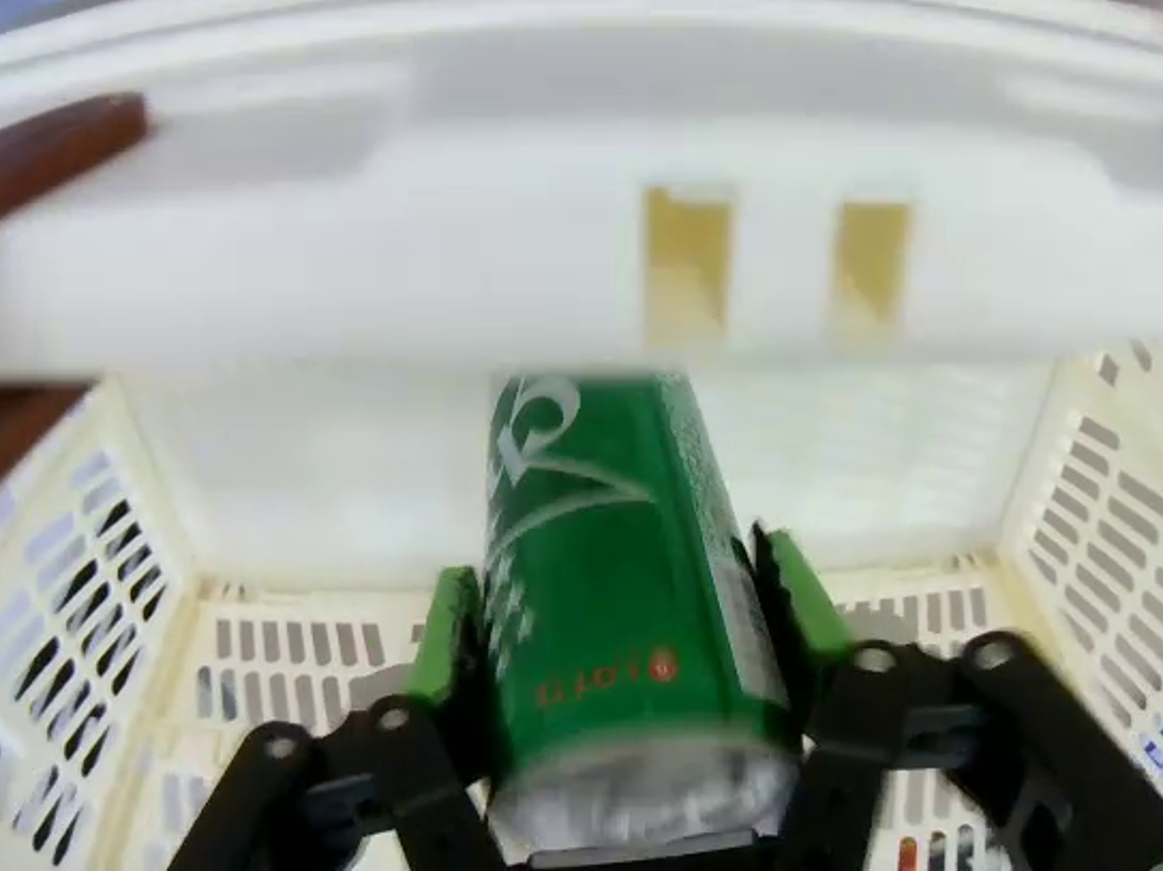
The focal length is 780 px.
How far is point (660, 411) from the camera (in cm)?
15.0
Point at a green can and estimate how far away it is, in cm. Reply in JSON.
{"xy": [645, 722], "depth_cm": 9.3}
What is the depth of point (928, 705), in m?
0.091
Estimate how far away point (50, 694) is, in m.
0.196
